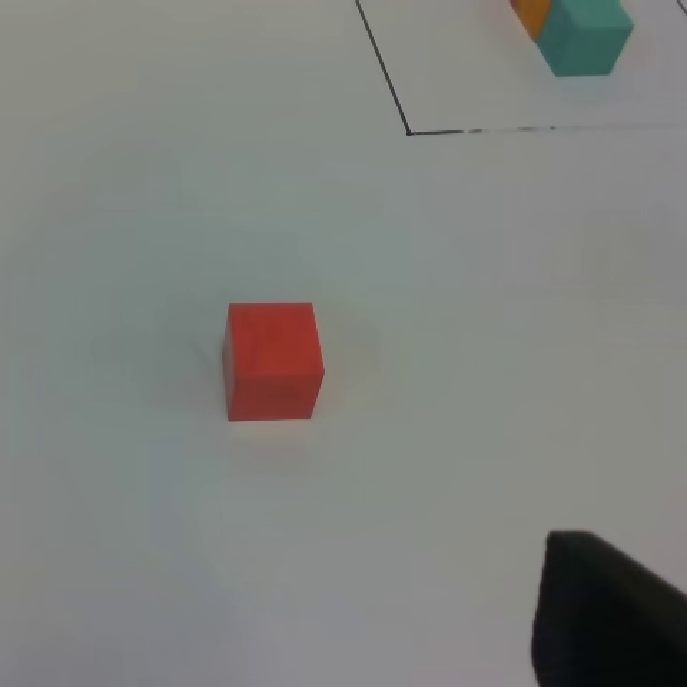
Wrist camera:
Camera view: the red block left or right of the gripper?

Right.

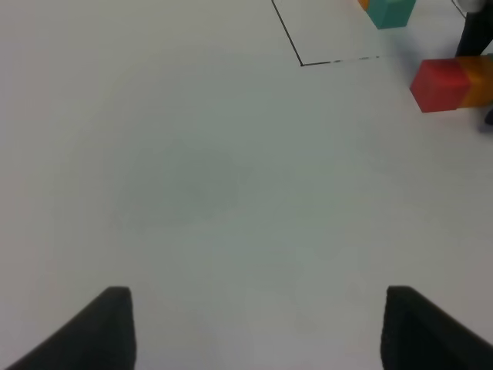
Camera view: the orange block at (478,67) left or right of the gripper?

Right.

